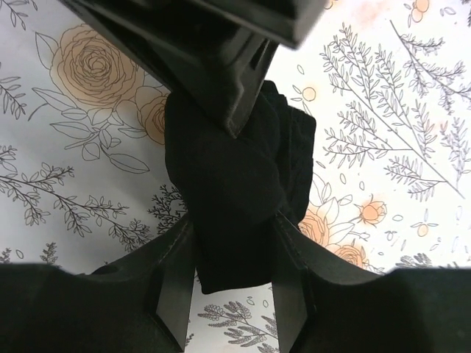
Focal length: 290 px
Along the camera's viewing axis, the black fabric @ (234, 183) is 11.6 centimetres out.
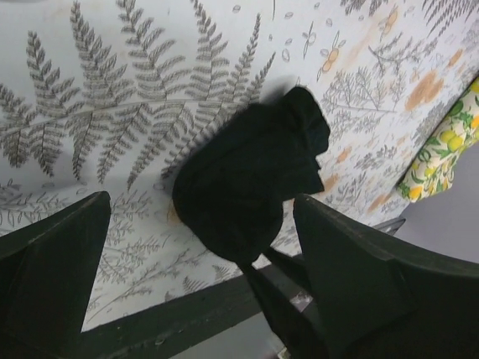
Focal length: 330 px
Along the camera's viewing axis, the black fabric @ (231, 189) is 18.5 centimetres out.
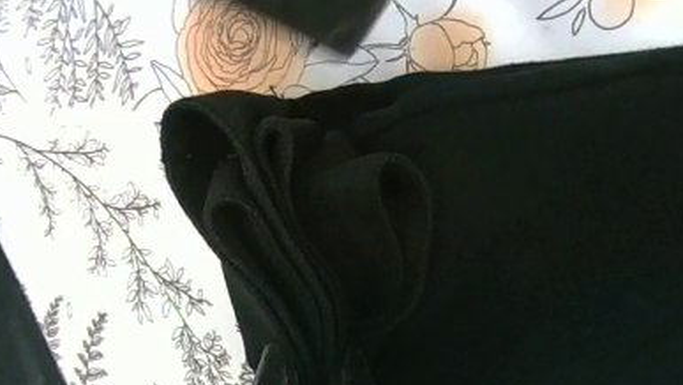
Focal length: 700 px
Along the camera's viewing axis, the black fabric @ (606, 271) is 13.0 centimetres out.
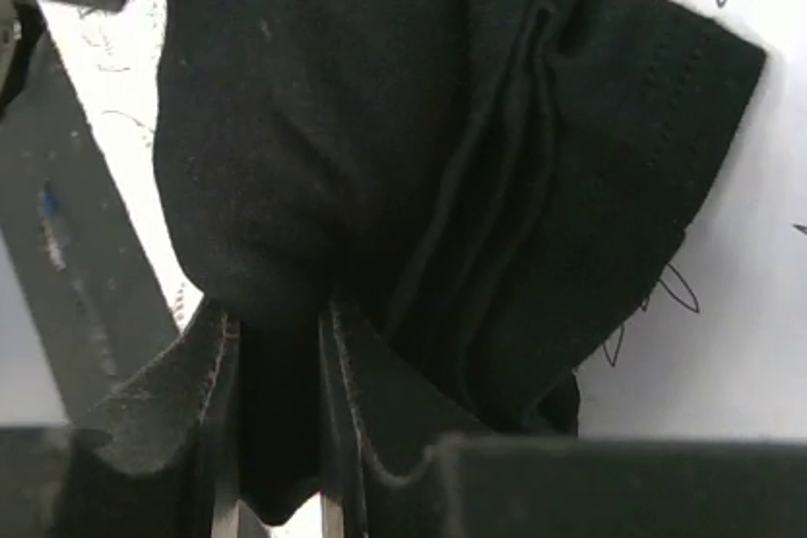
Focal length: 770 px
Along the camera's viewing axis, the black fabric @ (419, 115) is 11.5 centimetres out.
